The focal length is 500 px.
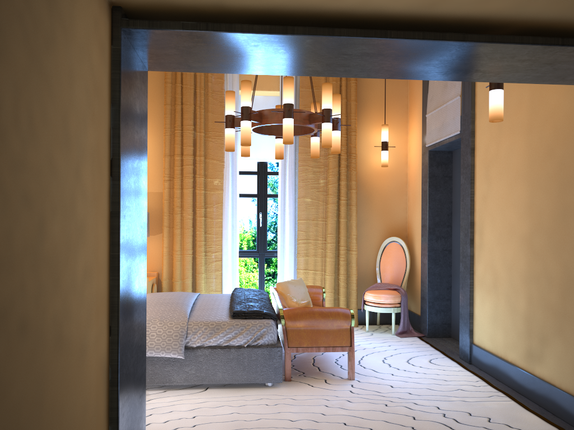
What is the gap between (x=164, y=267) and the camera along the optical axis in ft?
19.9

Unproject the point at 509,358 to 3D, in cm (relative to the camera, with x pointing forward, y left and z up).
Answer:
(402, -180, -107)

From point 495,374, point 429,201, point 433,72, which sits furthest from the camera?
point 429,201

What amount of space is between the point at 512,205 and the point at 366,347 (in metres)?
2.13

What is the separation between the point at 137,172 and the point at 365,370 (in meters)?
2.89

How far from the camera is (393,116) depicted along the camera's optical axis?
21.3ft

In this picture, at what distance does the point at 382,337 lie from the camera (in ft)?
18.6

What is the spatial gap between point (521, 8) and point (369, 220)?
4518mm

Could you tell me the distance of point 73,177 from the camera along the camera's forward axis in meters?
1.60

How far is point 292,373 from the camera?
4.31 m

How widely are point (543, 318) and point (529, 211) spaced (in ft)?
2.62

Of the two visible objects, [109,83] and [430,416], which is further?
[430,416]

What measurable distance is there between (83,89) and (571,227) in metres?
3.05

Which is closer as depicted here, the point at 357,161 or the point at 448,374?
the point at 448,374

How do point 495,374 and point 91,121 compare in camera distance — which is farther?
point 495,374

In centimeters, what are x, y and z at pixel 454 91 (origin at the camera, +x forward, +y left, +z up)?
(500, -168, 135)

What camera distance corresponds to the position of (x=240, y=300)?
4481mm

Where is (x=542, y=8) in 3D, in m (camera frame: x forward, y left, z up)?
(2.05, -1.05, 0.89)

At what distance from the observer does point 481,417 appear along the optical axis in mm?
3333

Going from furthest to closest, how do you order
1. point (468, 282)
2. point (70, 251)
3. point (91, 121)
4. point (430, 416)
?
point (468, 282) → point (430, 416) → point (91, 121) → point (70, 251)

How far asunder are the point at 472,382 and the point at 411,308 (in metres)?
2.27

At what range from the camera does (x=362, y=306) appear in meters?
6.11

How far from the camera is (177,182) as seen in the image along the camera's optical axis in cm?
604
